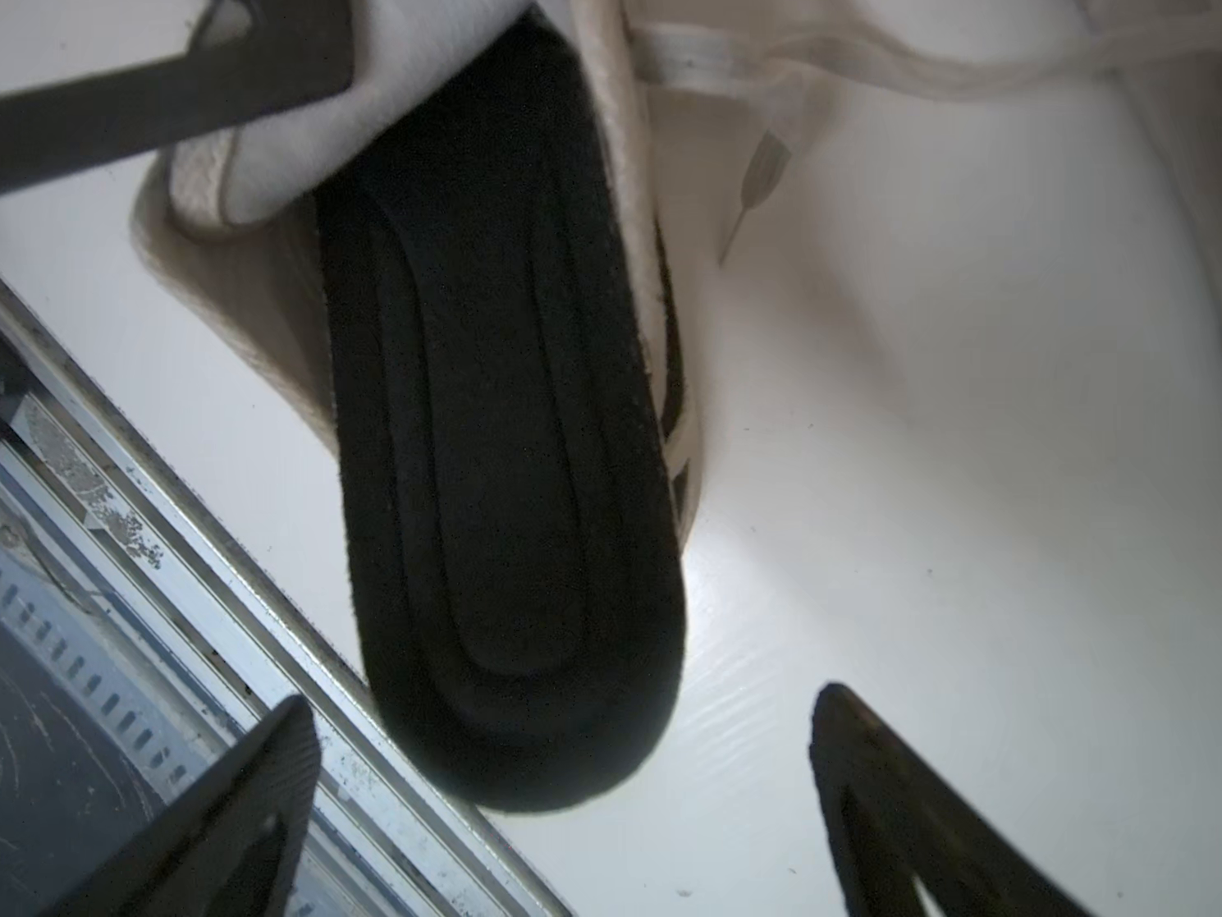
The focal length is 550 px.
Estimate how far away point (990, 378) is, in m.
0.158
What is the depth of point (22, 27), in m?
0.193
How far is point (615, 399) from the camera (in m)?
0.097
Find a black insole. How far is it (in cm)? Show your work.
Location: (514, 562)
Opposite edges: (340, 444), (650, 398)
Size in the image = √((650 - 340)² + (444 - 398)²) = 313 px
True size ≈ 5.9 cm
Distance from the camera = focal length · true size / size in the image = 550 · 5.9 / 313 = 10.4 cm
